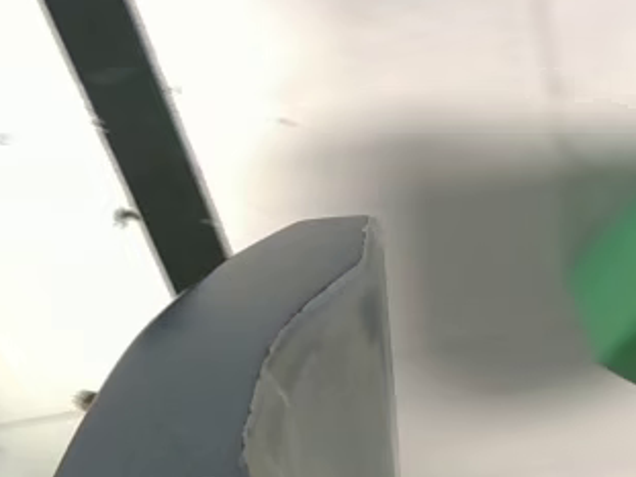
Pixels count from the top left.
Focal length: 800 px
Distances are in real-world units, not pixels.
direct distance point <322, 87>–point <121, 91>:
4.8 centimeters
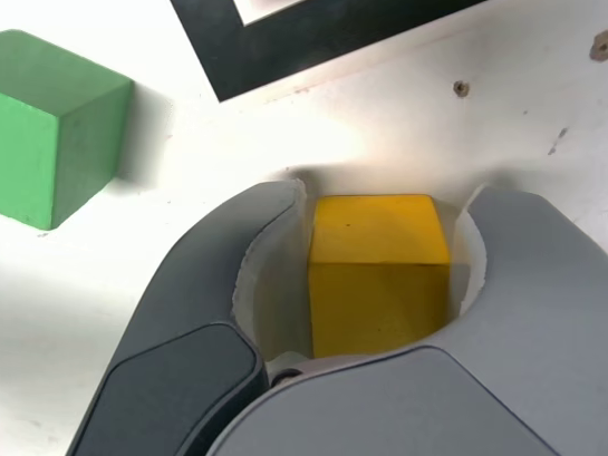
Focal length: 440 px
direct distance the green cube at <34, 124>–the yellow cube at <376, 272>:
9.7 centimeters
